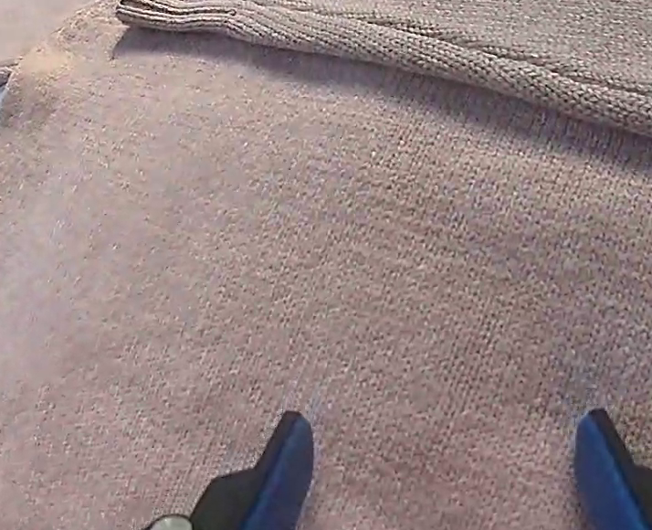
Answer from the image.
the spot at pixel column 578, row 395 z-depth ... 11.2 centimeters
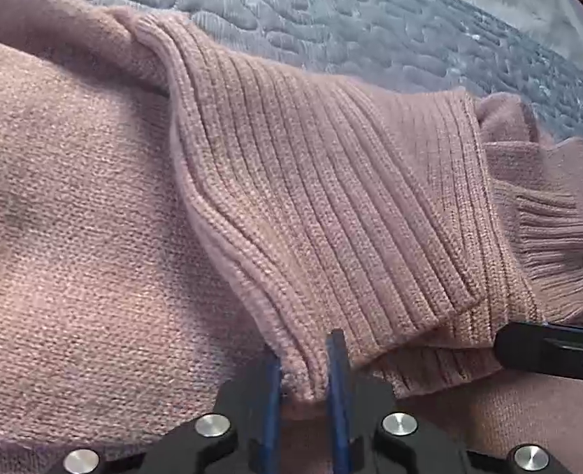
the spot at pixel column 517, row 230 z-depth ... 22.8 centimeters
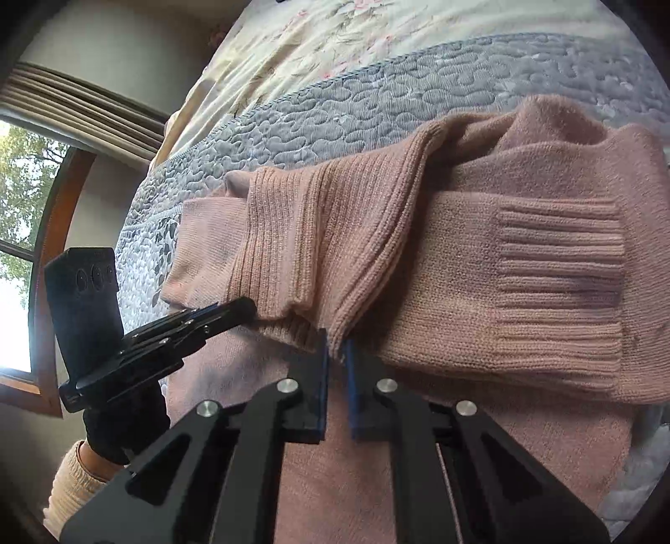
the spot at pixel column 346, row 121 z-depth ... 23.3 centimeters
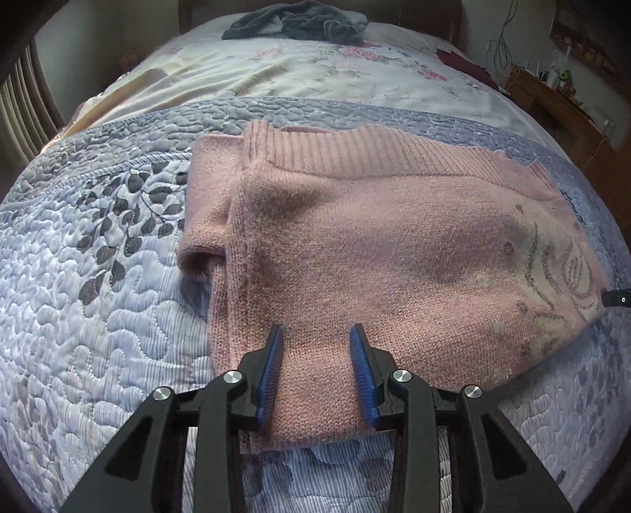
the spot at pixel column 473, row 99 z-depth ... 45.0 centimeters
